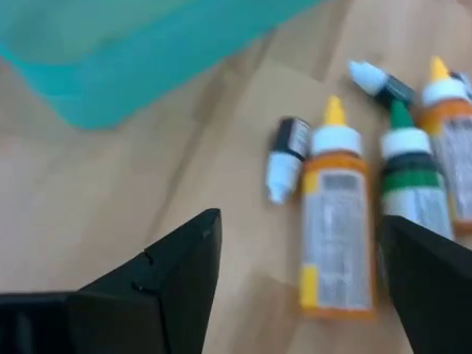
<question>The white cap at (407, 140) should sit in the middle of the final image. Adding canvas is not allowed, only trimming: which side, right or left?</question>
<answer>left</answer>
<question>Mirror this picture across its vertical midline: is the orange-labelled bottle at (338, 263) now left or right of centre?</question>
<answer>left</answer>
